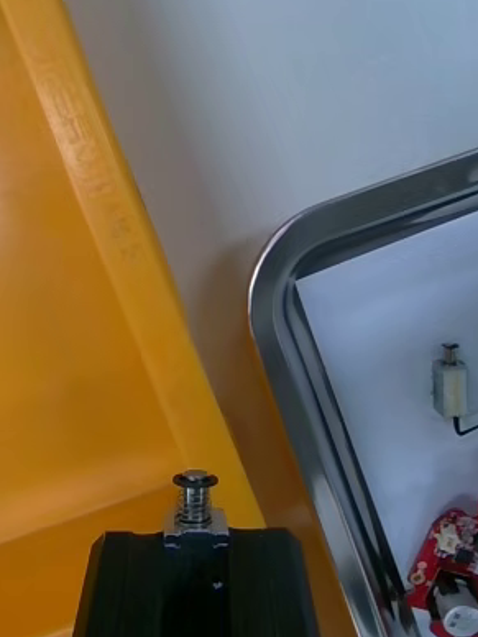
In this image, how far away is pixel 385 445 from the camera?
27.4 cm

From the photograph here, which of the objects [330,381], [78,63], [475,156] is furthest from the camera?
[330,381]

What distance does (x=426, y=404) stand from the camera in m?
0.272

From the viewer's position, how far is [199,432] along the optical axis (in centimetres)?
20.2

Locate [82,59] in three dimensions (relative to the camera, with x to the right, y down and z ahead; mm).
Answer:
(-45, -74, 177)

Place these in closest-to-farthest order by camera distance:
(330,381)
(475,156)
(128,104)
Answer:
(475,156) → (128,104) → (330,381)

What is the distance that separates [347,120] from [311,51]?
30 mm

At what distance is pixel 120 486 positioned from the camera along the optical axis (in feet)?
0.905

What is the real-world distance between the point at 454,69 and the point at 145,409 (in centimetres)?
18.2

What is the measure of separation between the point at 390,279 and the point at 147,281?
4.38 inches

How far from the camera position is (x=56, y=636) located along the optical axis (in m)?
0.217

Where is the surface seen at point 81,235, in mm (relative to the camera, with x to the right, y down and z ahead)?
(-62, -33, 251)

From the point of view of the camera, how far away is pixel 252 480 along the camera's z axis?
0.911 ft

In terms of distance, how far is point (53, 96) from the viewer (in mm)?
177

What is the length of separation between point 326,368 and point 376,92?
0.111 m

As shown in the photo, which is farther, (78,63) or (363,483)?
(363,483)

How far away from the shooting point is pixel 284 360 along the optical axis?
9.35 inches

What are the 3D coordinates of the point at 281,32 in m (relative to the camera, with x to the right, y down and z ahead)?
(0.017, -0.110, 0.238)

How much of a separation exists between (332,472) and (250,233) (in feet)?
0.314

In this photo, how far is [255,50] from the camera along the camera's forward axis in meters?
0.239

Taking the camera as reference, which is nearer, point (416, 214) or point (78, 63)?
point (78, 63)

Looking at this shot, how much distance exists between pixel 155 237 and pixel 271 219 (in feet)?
0.245

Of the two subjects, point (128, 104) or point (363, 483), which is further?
point (363, 483)
